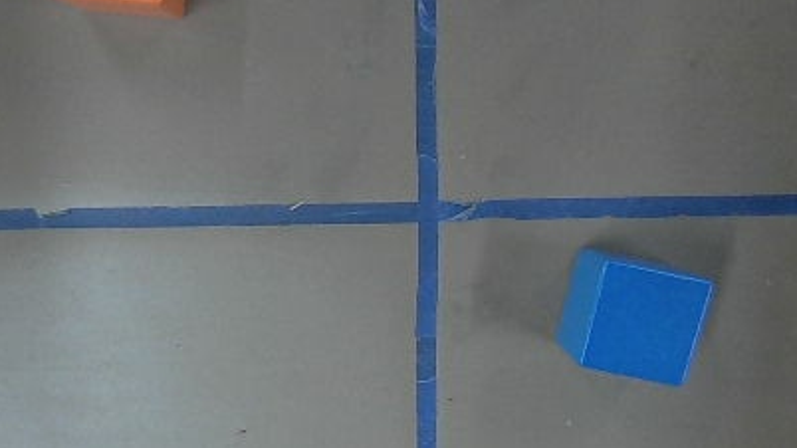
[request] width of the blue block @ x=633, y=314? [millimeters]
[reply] 63 mm
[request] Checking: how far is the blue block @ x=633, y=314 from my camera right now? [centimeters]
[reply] 40.1 cm
